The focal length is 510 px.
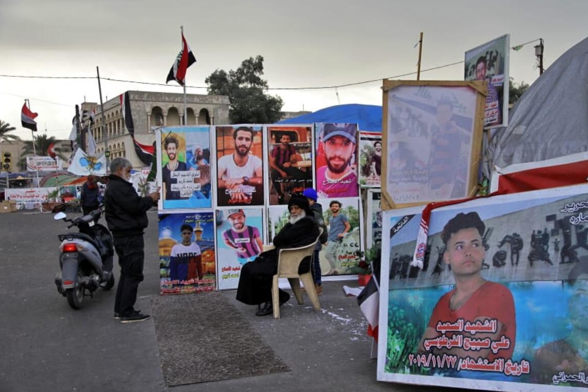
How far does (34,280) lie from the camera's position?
9316 mm

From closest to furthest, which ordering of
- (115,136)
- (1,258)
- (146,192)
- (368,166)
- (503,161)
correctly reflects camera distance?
1. (503,161)
2. (368,166)
3. (1,258)
4. (146,192)
5. (115,136)

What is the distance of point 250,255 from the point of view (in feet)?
26.5

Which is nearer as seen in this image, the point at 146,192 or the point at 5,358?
the point at 5,358

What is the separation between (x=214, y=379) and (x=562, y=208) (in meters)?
3.03

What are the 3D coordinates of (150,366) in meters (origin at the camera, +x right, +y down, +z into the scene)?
(-1.33, 1.58, 4.81)

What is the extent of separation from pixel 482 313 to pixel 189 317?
153 inches

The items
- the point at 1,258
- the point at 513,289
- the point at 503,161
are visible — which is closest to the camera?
the point at 513,289

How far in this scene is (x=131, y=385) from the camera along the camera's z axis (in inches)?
172

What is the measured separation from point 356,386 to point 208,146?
15.8 ft

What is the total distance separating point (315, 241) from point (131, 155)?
1969 inches

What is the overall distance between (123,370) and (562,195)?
3951mm

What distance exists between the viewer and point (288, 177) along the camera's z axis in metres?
8.27

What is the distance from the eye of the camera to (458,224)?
12.5ft

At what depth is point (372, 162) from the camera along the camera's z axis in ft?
28.2

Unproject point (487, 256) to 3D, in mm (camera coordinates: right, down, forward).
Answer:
(1383, 431, 3659)

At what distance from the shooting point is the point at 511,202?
361 centimetres

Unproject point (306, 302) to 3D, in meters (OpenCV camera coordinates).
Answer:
(0.17, 1.48, 7.15)

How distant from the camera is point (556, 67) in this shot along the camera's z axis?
6.55m

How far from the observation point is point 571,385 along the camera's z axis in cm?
319

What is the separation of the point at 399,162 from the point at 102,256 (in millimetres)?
5327

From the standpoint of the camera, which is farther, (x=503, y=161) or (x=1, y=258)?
(x=1, y=258)

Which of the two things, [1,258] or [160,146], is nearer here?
[160,146]
